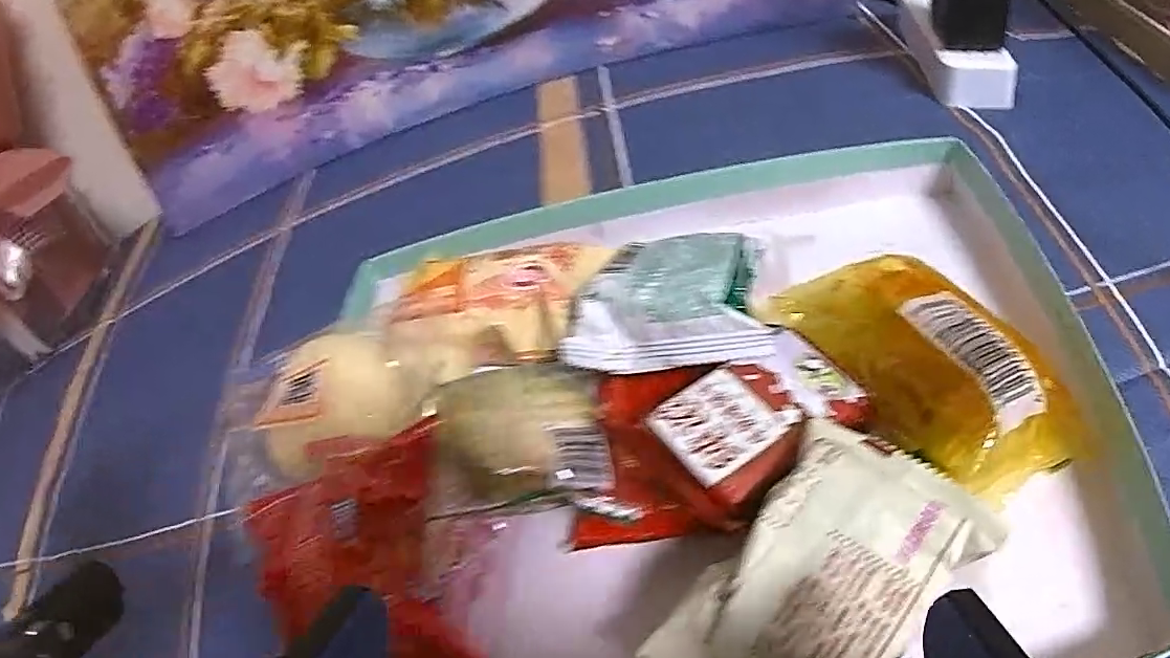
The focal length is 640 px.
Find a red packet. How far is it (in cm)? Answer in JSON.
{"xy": [348, 554], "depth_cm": 13.6}
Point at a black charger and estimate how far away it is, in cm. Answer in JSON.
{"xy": [966, 20], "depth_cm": 28.4}
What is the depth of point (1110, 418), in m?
0.178
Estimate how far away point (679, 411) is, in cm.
19.5
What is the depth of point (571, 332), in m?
0.225
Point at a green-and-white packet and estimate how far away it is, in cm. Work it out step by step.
Position in the image: (672, 303)
Endpoints: (571, 311), (751, 297)
Span in pixels = sqrt((751 - 571)^2 + (311 - 297)^2) = 181 px
Actual span: about 6.3 cm
Distance = focal length * actual span / span in pixels = 640 * 6.3 / 181 = 22.3 cm
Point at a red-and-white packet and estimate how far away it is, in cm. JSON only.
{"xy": [720, 439], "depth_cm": 19.0}
